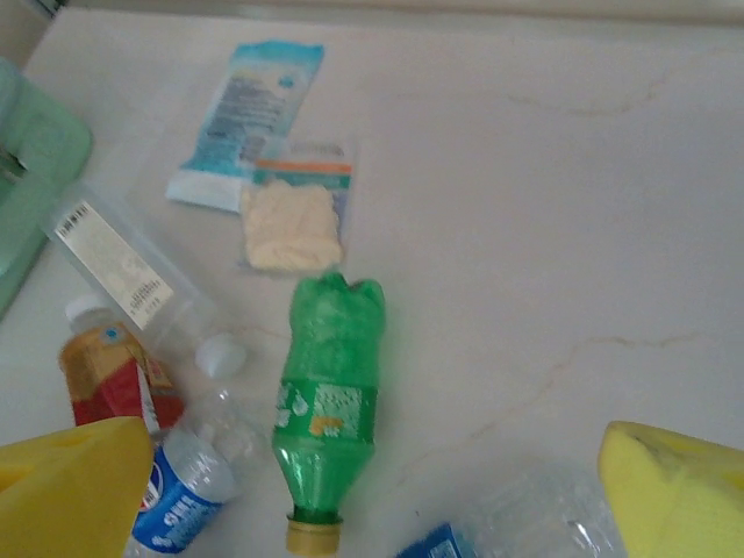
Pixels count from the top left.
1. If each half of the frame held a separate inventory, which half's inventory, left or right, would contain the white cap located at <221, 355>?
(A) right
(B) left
(B)
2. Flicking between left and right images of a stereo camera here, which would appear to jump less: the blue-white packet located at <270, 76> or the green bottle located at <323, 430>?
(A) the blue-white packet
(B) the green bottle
(A)
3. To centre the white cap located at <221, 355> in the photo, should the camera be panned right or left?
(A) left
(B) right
(A)
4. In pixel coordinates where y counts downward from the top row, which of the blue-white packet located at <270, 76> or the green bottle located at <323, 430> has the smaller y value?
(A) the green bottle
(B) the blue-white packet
(B)
